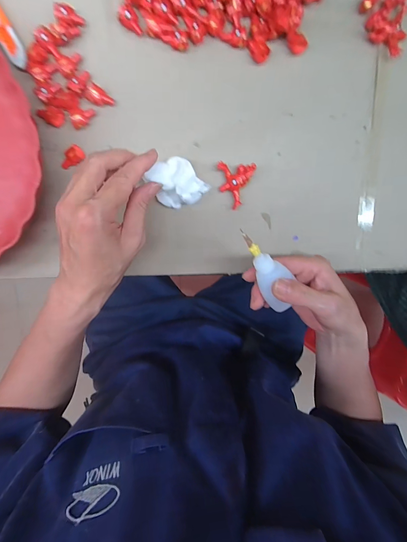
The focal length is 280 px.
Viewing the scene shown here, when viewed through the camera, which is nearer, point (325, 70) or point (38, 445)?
point (38, 445)

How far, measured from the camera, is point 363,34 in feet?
0.964

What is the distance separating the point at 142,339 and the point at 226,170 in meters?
0.279

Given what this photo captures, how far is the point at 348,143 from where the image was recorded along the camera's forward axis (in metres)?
0.308

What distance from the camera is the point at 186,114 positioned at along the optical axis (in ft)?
0.981

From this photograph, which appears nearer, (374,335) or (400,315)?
(400,315)

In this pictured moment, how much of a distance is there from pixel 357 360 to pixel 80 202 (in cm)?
32.2

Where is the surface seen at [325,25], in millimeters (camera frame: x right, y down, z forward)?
(125, -252, 287)

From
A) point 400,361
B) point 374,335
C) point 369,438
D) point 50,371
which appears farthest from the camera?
point 374,335

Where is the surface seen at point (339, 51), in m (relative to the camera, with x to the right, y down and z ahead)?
(0.144, -0.232, 0.297)

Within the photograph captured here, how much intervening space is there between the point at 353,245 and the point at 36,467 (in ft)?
1.226

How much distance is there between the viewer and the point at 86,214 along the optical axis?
0.201 m

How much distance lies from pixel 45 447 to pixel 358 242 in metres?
0.374

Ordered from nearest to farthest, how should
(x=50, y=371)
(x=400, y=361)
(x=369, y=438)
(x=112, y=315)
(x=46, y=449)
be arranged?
1. (x=46, y=449)
2. (x=50, y=371)
3. (x=369, y=438)
4. (x=112, y=315)
5. (x=400, y=361)

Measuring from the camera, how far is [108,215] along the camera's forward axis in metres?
0.209

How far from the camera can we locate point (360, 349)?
30.3 centimetres

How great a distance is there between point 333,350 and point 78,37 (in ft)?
1.389

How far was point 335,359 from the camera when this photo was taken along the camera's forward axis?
321 mm

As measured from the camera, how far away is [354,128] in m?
0.307

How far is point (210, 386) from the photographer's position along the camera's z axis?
0.963 ft

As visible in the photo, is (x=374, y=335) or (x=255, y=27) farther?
(x=374, y=335)

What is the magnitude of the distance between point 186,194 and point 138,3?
185 mm

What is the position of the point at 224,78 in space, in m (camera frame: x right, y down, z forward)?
(0.022, -0.201, 0.293)
